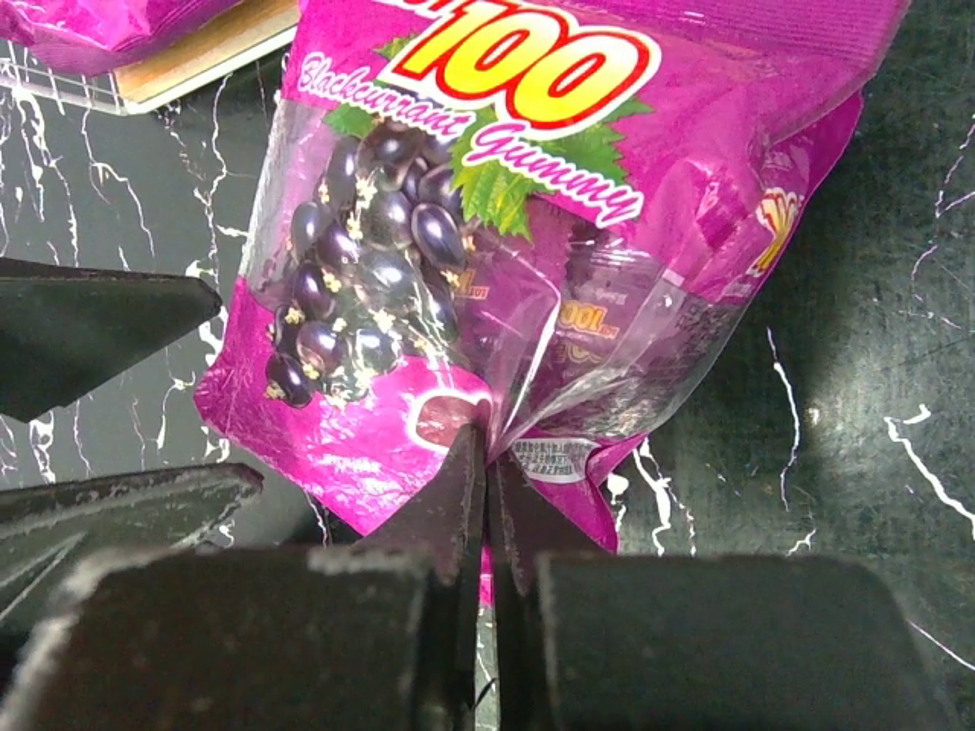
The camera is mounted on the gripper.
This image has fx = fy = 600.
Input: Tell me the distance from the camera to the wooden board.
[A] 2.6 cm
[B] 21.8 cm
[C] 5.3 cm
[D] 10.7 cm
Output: [B] 21.8 cm
